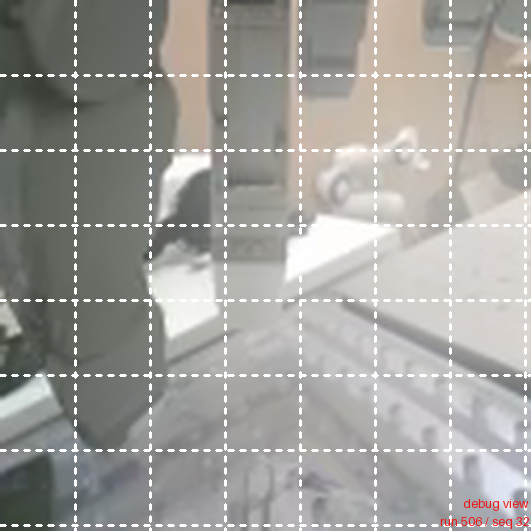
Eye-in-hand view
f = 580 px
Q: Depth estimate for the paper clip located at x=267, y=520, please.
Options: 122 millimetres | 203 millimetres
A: 203 millimetres
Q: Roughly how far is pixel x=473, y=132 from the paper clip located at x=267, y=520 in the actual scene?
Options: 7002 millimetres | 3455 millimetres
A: 3455 millimetres
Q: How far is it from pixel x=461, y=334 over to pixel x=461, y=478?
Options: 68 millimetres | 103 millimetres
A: 103 millimetres
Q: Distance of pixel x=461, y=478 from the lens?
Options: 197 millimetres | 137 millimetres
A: 197 millimetres
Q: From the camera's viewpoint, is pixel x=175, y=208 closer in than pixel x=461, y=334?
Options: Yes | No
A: No
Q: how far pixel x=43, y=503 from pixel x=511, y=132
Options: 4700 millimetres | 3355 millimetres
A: 3355 millimetres
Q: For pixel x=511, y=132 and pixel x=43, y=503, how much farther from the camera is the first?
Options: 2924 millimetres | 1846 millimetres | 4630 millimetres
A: 2924 millimetres
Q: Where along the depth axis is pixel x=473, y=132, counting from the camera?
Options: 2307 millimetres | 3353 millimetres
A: 3353 millimetres
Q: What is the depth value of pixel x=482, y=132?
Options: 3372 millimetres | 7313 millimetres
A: 3372 millimetres
